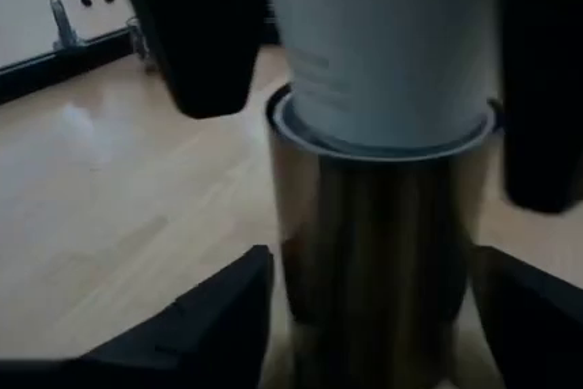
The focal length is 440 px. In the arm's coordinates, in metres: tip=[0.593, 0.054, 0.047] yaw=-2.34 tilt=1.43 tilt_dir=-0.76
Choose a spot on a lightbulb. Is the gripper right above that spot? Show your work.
Lightbulb: pixel (383, 34)
Where the gripper would land: (367, 377)
Error right in the picture ≈ -0.002 m
Error up in the picture ≈ -0.018 m (measured parallel to the ground, though from here the point appears above the landing spot)
Picture right, in the arm's axes = (cos(yaw), sin(yaw)) = (cos(-2.34), sin(-2.34)) = (-0.696, -0.718)
Picture up, in the arm's axes = (-sin(yaw), cos(yaw)) = (0.718, -0.696)
Move = error right * picture right + error up * picture up = -0.002 * (-0.696, -0.718) + (-0.018) * (0.718, -0.696) = (-0.012, 0.014) m
Target = tip + move = (0.593, 0.054) + (-0.012, 0.014) = (0.581, 0.068) m
Length of the move = sqrt((-0.012)^2 + 0.014^2) = 0.018 m
Lined up (within 0.02 m)? 0.018 < 0.02, so yes
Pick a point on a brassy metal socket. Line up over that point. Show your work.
Brassy metal socket: pixel (370, 252)
Where the gripper would land: (367, 377)
Error right in the picture ≈ -0.002 m
Error up in the picture ≈ -0.018 m (measured parallel to the ground, though from here the point appears above the landing spot)
Picture right, in the arm's axes = (cos(yaw), sin(yaw)) = (cos(-2.34), sin(-2.34)) = (-0.696, -0.718)
Picture up, in the arm's axes = (-sin(yaw), cos(yaw)) = (0.718, -0.696)
Move = error right * picture right + error up * picture up = -0.002 * (-0.696, -0.718) + (-0.018) * (0.718, -0.696) = (-0.012, 0.014) m
Target = tip + move = (0.593, 0.054) + (-0.012, 0.014) = (0.581, 0.068) m
Length of the move = sqrt((-0.012)^2 + 0.014^2) = 0.018 m
Already lined up (within 0.02 m)? 0.018 < 0.02, so yes
